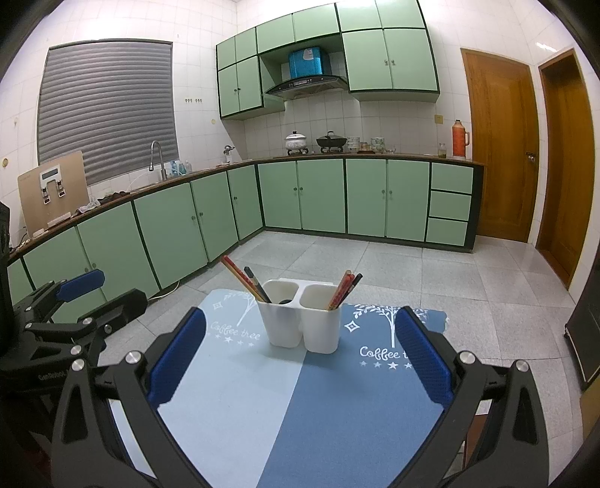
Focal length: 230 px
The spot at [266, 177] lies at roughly 2.27 metres from the camera.
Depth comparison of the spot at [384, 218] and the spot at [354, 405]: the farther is the spot at [384, 218].
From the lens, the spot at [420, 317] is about 0.45 metres away.
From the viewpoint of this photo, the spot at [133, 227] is 1.21 metres away.
